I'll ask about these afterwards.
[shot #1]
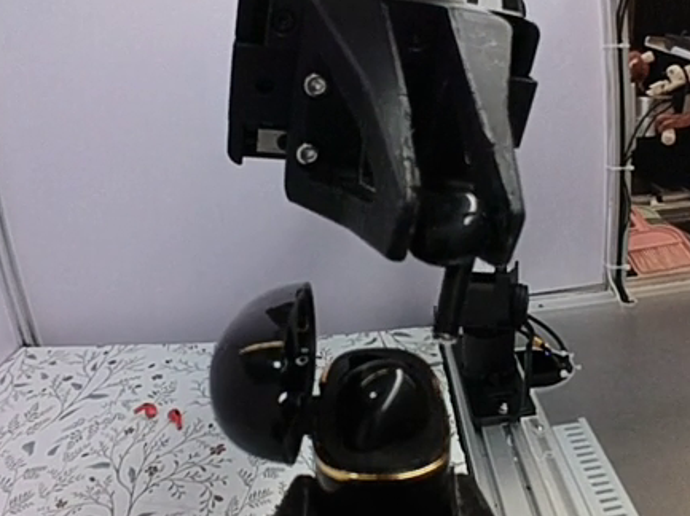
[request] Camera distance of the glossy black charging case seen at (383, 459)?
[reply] 7.5 cm
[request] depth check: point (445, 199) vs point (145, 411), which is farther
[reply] point (145, 411)
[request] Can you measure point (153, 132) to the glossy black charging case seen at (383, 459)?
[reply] 78.5 cm
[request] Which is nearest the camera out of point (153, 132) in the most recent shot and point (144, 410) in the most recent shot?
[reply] point (144, 410) in the most recent shot
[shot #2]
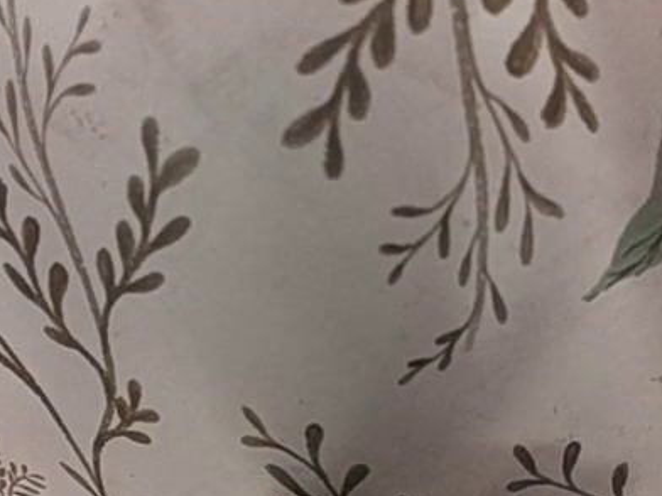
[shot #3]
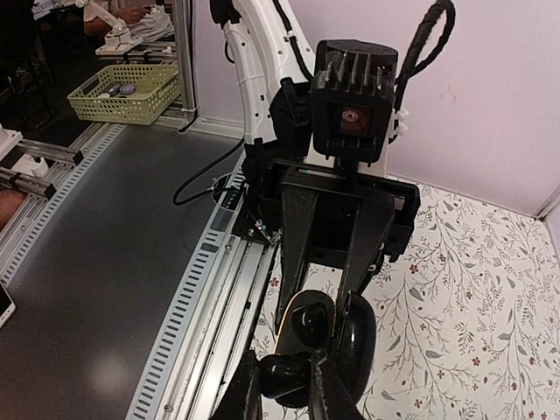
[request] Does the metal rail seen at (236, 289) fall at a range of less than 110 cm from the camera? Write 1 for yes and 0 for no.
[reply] 1
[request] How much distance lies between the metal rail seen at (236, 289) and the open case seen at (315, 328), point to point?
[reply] 35.5 cm
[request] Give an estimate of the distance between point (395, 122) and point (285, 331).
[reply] 11.0 cm
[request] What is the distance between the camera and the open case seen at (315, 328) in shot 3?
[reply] 11.3 cm
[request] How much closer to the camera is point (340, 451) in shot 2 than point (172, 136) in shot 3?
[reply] 58.2 cm
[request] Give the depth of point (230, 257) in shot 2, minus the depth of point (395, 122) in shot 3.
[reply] -6.4 cm
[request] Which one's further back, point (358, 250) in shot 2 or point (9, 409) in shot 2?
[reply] point (9, 409) in shot 2
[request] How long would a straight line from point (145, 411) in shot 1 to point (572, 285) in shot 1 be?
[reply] 65.4 cm
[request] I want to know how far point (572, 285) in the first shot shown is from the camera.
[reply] 81.7 cm
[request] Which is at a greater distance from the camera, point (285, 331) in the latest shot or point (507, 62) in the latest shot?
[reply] point (507, 62) in the latest shot
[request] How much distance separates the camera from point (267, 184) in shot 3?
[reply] 19.5 cm
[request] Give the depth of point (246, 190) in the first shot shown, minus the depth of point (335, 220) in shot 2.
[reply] 72.3 cm
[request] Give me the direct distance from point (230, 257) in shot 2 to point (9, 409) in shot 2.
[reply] 5.8 cm
